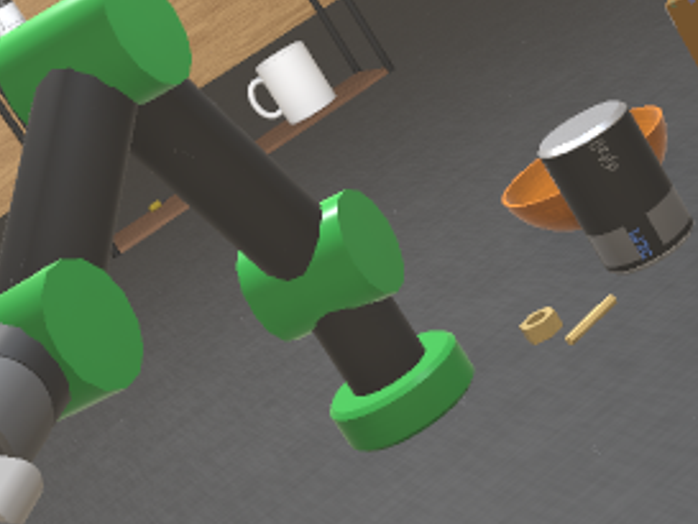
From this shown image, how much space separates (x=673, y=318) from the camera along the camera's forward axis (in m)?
1.027

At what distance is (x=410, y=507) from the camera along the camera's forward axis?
1007mm

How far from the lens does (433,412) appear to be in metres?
1.107

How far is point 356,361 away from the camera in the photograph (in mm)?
1119

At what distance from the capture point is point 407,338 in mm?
1127

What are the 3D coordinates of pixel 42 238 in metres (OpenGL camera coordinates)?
(-0.171, 0.013, -0.918)

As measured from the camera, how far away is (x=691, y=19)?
0.932 m

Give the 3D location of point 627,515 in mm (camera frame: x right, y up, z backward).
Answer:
(146, -133, -832)

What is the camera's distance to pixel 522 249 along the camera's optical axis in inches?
53.19

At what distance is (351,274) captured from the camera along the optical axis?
42.57 inches

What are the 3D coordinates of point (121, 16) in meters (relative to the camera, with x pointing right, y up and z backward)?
(-0.134, 0.146, -0.957)

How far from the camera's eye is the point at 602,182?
111.5cm
